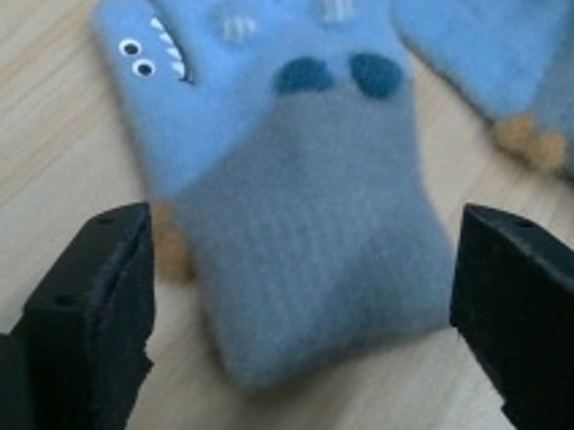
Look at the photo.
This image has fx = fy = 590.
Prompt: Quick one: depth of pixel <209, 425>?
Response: 12.1 cm

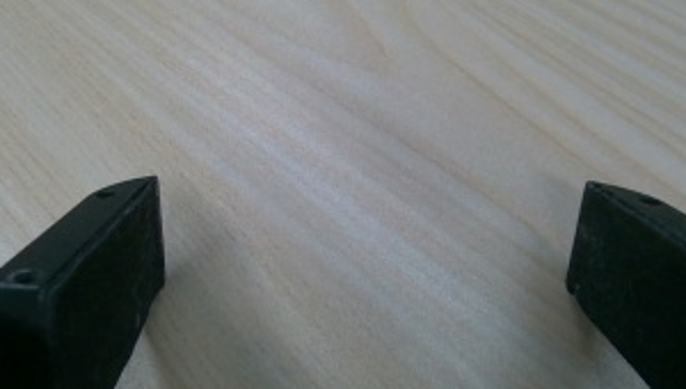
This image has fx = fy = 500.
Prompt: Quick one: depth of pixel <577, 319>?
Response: 10.4 cm

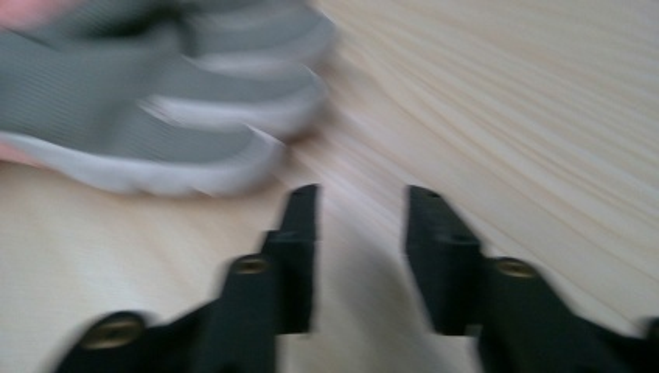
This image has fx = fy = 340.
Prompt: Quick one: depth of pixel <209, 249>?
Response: 12.9 cm

